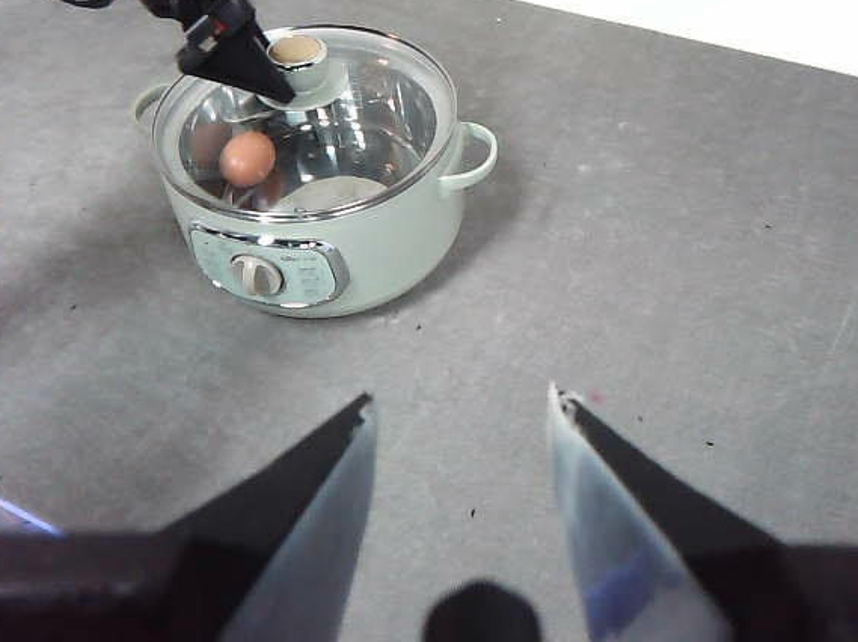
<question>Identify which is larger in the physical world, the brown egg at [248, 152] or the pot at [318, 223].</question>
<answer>pot</answer>
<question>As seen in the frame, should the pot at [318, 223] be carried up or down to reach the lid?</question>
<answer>up</answer>
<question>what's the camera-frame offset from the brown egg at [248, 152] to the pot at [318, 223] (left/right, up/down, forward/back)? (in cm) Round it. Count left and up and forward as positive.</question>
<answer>[-9, -7, -11]</answer>
